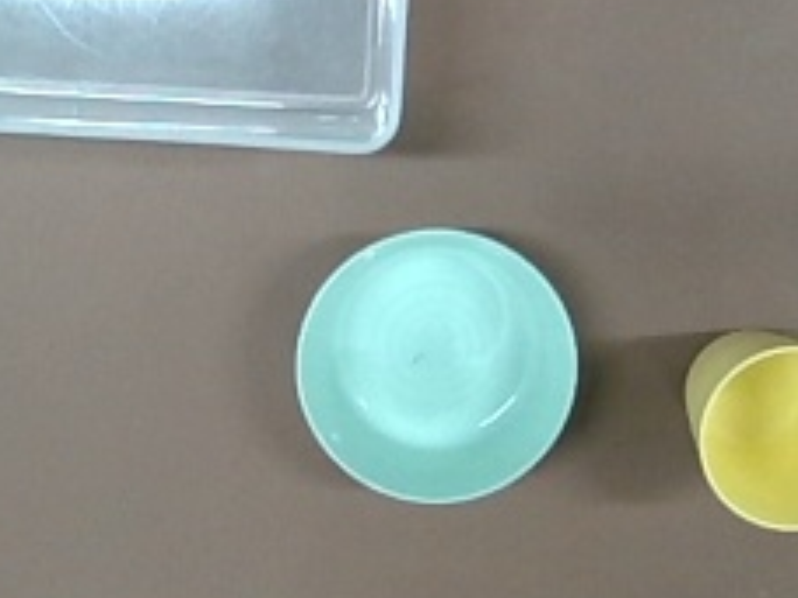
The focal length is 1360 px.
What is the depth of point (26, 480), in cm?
62.5
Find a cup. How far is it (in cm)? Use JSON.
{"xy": [785, 421], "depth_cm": 59.2}
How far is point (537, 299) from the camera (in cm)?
59.3
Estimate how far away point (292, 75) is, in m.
0.600
